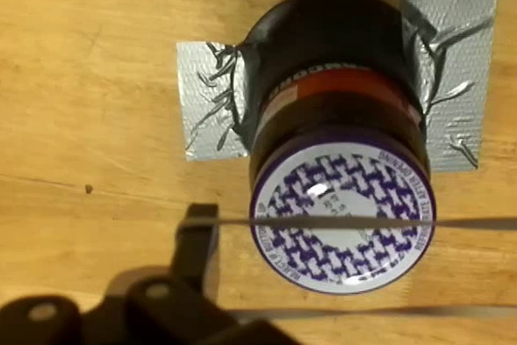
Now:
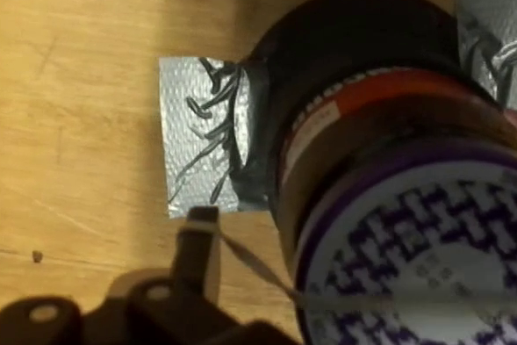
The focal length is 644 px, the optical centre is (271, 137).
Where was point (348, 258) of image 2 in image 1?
[283, 191]
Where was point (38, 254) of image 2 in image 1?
[89, 187]
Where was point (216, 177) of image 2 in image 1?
[221, 131]
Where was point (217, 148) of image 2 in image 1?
[221, 109]
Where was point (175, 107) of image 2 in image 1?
[189, 79]
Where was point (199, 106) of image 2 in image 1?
[207, 78]
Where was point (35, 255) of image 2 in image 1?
[87, 188]
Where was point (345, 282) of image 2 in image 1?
[280, 205]
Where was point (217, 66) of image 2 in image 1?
[220, 48]
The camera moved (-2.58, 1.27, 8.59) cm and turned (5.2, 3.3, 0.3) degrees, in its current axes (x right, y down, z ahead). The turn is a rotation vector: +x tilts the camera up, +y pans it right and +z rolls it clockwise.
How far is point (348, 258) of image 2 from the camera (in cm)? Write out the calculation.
In image 1: (283, 191)
Lens distortion: small
With the camera's turn undone = (283, 191) rotated by (-5.2, -3.3, -0.3) degrees = (246, 251)
Disparity in x = 246 - 348 = -102 px
Pixels from centre = 246 - 271 = -25 px
Depth = (focal length · move right - pixels from centre · move ahead) / disparity = (644 · (-2.58) - (-25) · 8.59) / (-102) = (-1661.52 - (-214.75)) / (-102) = -1446.77 / (-102) = 14.2 cm
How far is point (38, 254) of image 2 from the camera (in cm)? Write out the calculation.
In image 1: (89, 187)
Lens distortion: small
With the camera's turn undone = (89, 187) rotated by (-5.2, -3.3, -0.3) degrees = (46, 249)
Disparity in x = 46 - 38 = 8 px, too small to triangulate
Estimated depth ≈ 29.3 cm
